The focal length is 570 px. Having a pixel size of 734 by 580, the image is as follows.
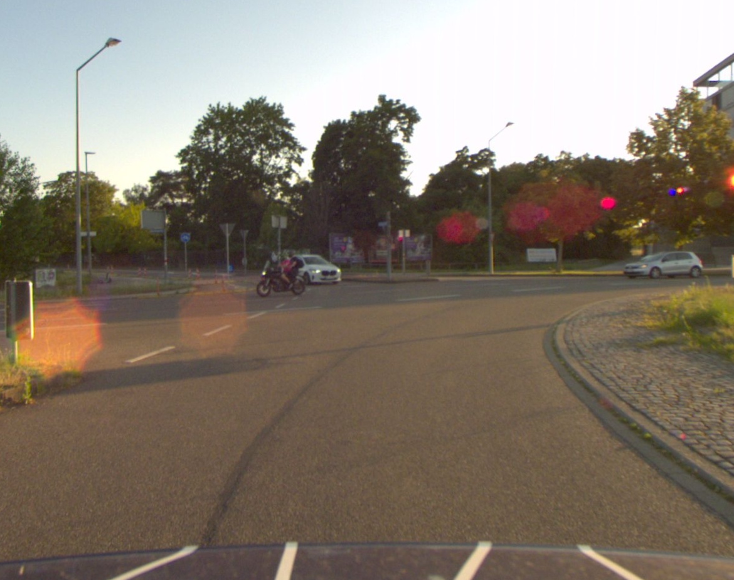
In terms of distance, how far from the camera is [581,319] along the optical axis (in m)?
13.3

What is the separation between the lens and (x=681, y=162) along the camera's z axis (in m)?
41.5

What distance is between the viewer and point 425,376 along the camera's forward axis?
766 cm

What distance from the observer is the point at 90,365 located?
8.45 meters

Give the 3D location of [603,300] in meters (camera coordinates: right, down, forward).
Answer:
(6.93, 0.26, 18.38)

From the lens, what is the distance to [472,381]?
7.50 metres

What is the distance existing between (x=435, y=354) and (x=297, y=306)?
920 cm

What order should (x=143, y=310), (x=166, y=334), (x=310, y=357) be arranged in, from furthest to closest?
(x=143, y=310) → (x=166, y=334) → (x=310, y=357)

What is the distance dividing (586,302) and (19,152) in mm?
27103

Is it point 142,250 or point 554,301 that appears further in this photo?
point 142,250

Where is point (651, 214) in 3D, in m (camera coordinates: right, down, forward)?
(19.82, -5.44, 43.61)

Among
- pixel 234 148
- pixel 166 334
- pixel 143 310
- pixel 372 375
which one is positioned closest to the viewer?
pixel 372 375

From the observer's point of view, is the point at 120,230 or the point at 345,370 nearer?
the point at 345,370

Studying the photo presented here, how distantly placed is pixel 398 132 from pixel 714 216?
23897 mm

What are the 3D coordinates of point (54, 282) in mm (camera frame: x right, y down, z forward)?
(-17072, -356, 28978)

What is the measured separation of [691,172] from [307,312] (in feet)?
129

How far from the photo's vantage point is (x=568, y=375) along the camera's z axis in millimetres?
7659

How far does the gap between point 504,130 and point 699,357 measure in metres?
34.4

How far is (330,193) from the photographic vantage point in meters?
52.0

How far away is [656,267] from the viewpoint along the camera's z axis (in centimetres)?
3364

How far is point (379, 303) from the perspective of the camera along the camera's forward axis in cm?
1834

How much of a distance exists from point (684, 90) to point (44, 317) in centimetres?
4610

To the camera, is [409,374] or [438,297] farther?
[438,297]
